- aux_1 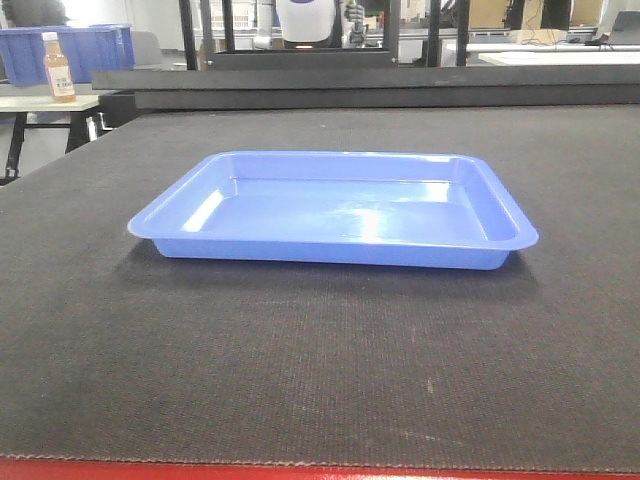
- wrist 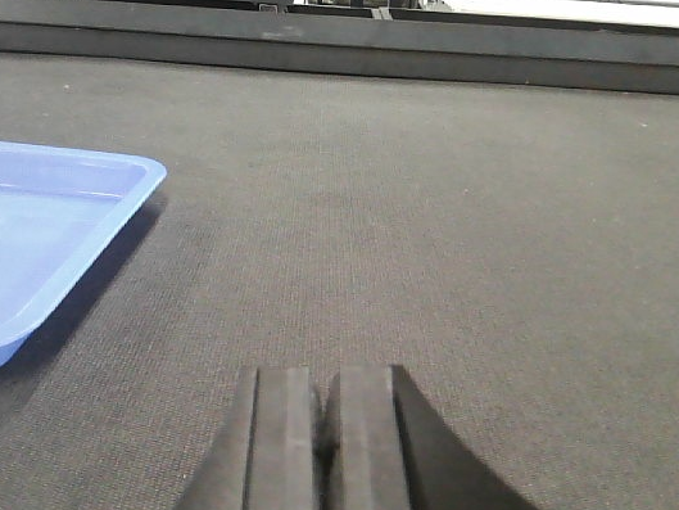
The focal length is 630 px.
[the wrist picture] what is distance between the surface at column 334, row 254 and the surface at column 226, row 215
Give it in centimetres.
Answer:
Roughly 9.9 cm in a straight line.
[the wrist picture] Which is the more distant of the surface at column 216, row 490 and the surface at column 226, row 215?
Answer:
The more distant is the surface at column 226, row 215.
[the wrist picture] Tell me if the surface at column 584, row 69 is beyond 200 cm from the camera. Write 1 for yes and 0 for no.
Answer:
0
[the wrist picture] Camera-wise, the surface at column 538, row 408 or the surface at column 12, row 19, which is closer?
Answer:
That's the surface at column 538, row 408.
